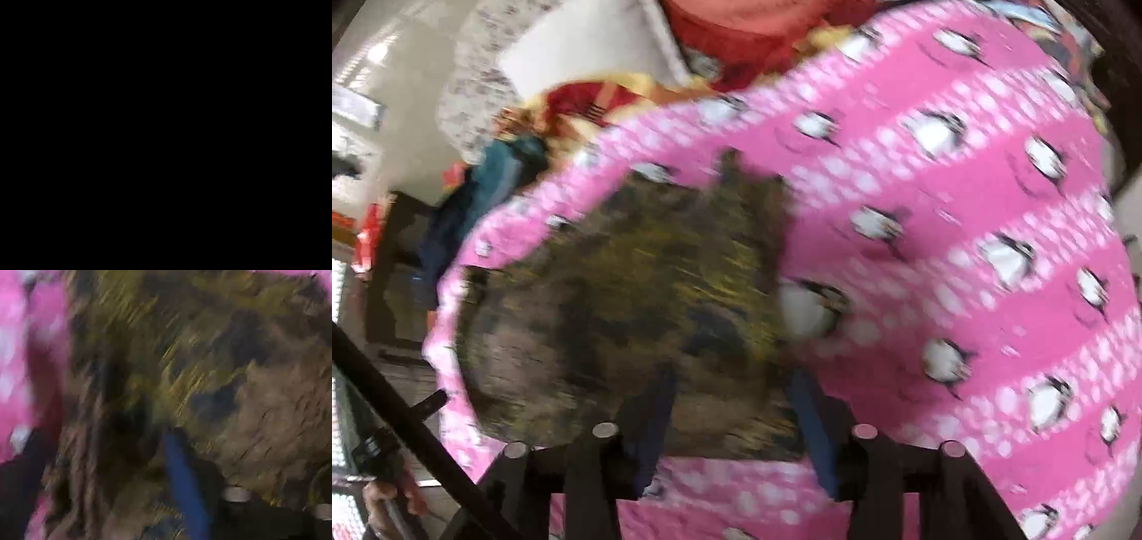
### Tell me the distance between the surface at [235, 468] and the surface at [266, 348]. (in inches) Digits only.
3.6

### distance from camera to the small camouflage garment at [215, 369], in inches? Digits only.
7.9

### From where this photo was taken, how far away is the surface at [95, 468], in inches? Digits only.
6.7

